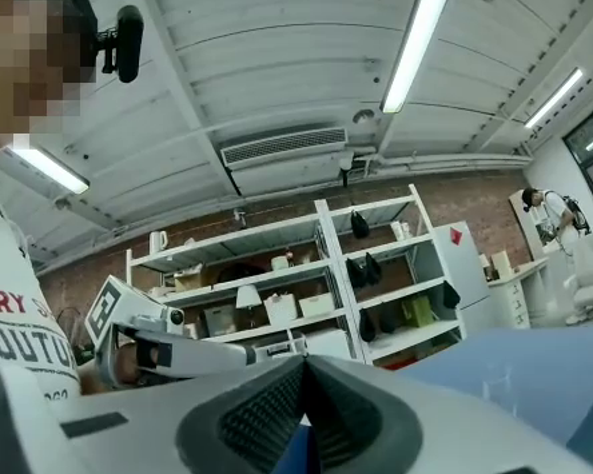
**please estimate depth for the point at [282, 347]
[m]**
around 1.288 m

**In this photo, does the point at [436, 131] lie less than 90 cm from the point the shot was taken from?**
no

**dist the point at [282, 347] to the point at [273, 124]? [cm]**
around 201.1 cm

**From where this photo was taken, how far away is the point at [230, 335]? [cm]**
around 143.0 cm

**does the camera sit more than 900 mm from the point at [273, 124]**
yes

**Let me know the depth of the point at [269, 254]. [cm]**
around 221.5 cm

